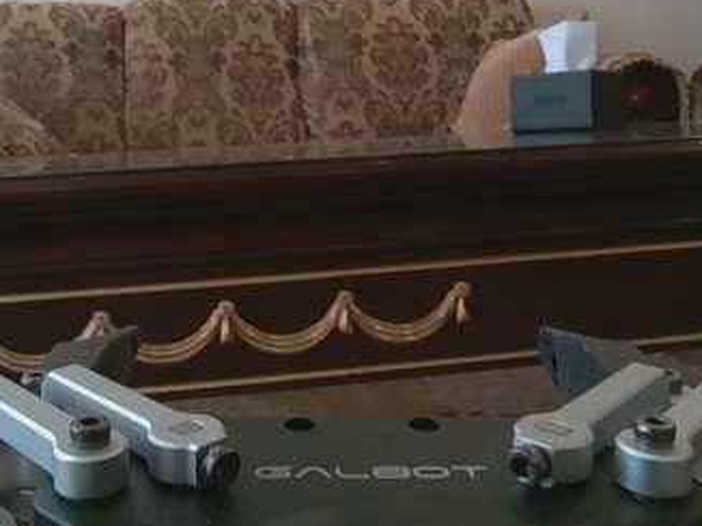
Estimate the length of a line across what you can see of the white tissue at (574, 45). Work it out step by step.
Physical size ≈ 7.0 cm
Edges: (544, 47), (595, 44)
Size in pixels = sqrt((595 - 544)^2 + (47 - 44)^2) = 51 px
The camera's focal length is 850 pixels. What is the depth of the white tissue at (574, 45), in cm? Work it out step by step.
Distance = focal length * physical size / size in pixels = 850 * 7.0 / 51 = 116.7 cm
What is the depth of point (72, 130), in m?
2.431
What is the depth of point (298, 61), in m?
2.587
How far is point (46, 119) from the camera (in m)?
2.424
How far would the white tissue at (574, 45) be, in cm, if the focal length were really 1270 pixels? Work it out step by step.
Distance = focal length * physical size / size in pixels = 1270 * 7.0 / 51 = 174.3 cm
